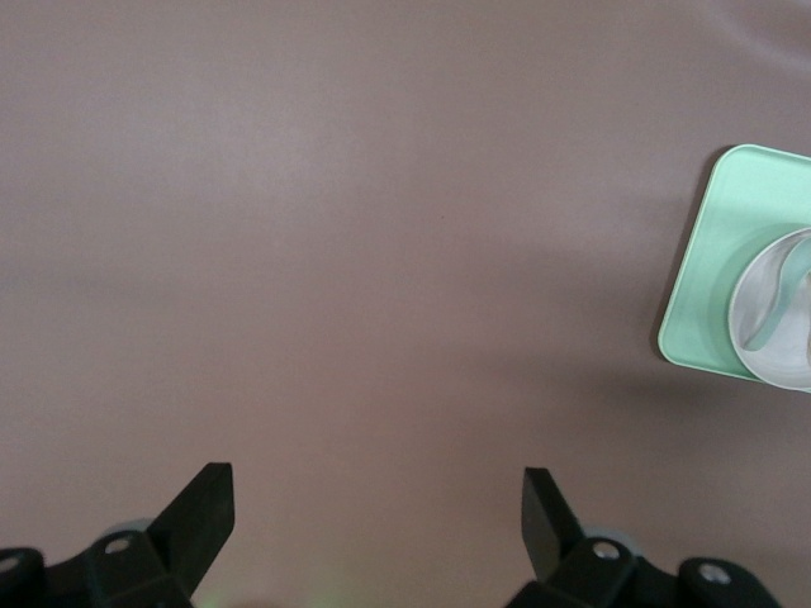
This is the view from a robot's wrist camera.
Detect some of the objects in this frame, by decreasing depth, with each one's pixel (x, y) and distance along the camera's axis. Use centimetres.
- white bowl: [785, 361], 59.5 cm
- mint green spoon: [758, 340], 58.9 cm
- mint green tray: [755, 195], 57.1 cm

